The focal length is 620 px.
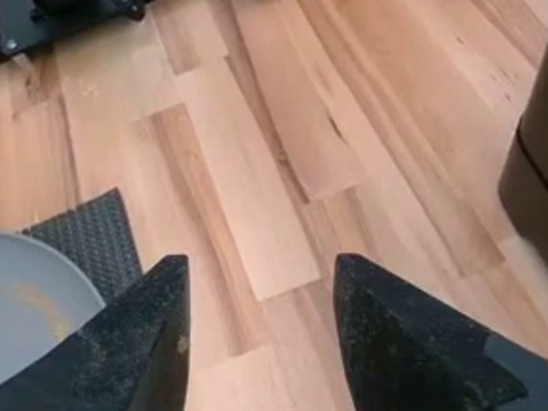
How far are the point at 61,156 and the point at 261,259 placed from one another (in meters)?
0.185

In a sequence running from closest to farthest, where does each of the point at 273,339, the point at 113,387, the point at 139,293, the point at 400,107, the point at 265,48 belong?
1. the point at 113,387
2. the point at 139,293
3. the point at 273,339
4. the point at 400,107
5. the point at 265,48

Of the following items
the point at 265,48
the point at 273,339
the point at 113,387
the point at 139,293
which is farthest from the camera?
the point at 265,48

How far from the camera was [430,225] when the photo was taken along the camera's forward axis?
37.9 cm

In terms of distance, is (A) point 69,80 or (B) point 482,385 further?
(A) point 69,80

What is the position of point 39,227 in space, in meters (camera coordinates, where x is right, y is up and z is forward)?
(-0.168, -0.016, 0.427)

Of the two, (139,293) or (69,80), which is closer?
(139,293)

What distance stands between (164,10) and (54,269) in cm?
25.7

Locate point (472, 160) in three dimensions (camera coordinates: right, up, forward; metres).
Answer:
(0.122, 0.028, 0.397)

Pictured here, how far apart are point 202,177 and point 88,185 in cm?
8.7

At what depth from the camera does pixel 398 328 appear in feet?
0.265

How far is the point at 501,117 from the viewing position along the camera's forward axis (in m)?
0.410

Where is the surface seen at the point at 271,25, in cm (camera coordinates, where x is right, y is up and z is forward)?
(-0.3, 14.5, 49.3)

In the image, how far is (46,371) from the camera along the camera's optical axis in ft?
0.207

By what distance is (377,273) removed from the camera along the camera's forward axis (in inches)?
3.94

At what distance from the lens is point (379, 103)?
17.03 inches

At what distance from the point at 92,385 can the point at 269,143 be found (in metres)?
0.376

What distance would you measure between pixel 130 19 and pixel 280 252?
27.3 cm

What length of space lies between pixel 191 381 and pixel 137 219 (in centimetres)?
11.9

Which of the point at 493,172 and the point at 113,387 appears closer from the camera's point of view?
the point at 113,387

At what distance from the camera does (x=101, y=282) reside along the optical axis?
1.298 ft

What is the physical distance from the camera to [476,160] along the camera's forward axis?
0.396 metres

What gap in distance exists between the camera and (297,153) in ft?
1.389
